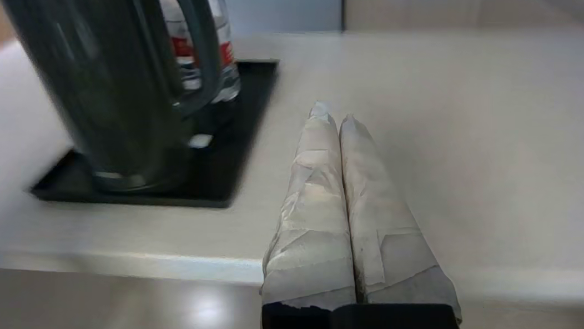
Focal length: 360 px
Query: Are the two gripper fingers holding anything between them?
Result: No, they're empty.
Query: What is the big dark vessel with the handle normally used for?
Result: It is normally used for holding and pouring liquids such as water.
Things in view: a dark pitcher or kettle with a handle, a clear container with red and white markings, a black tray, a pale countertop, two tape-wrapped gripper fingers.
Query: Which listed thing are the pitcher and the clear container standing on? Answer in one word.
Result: Tray
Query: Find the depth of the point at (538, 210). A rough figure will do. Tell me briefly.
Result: Roughly 0.36 metres from the viewpoint.
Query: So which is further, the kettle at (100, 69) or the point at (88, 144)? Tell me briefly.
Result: The point at (88, 144) is further away.
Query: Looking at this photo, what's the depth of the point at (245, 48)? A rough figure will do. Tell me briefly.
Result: 0.73 metres.
